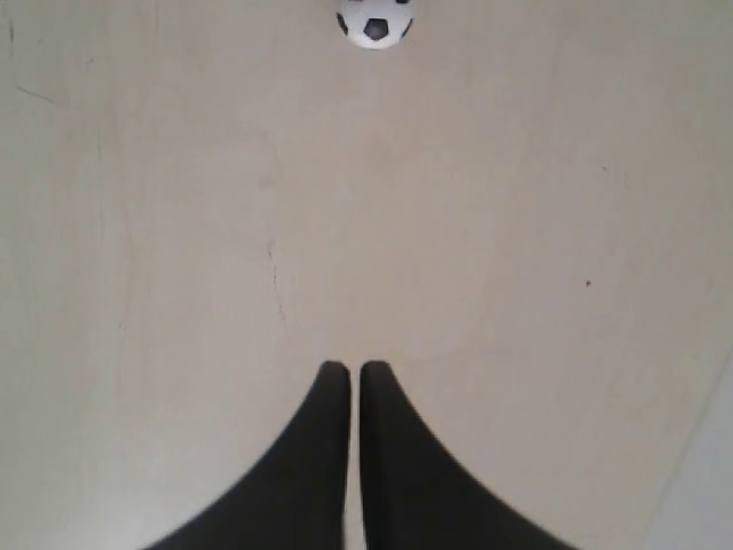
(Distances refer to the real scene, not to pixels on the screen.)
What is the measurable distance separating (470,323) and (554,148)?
11.8cm

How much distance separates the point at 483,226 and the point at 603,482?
0.285m

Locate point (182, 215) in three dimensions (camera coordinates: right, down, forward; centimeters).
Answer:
(-8.8, -1.7, 27.5)

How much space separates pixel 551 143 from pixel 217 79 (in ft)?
0.616

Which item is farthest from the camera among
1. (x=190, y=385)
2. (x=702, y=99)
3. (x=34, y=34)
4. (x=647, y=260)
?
(x=647, y=260)

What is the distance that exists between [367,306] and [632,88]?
198 mm

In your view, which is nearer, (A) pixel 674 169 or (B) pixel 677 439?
(A) pixel 674 169

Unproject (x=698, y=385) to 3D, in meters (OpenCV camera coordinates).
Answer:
(0.270, 0.109, 0.463)

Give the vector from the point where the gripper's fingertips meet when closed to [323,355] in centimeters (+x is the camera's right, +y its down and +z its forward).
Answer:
(-2.4, 3.0, 21.5)

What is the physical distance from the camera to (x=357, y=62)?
0.272 metres

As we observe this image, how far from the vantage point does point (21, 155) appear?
0.243 m

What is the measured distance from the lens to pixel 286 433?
0.284 feet

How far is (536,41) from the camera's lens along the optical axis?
298mm

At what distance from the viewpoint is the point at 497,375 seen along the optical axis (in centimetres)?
38.6

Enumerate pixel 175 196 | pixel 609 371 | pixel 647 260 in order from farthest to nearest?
pixel 609 371
pixel 647 260
pixel 175 196

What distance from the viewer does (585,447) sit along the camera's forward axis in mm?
450

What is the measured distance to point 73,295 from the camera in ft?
0.898

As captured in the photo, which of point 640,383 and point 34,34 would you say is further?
point 640,383

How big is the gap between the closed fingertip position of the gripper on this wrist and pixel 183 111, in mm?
185

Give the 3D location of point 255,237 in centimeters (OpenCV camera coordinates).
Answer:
(-5.6, -0.7, 29.1)

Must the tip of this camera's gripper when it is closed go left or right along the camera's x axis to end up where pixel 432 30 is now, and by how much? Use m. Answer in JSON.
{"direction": "right", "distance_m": 0.034}

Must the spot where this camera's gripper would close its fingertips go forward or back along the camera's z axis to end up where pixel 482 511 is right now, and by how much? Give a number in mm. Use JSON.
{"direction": "back", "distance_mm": 53}

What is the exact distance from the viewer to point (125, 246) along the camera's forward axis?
10.72 inches

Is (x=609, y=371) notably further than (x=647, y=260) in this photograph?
Yes

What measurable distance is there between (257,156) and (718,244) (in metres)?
0.332

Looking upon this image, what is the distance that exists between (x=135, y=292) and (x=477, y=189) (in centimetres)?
19.1

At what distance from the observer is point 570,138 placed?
1.076 feet
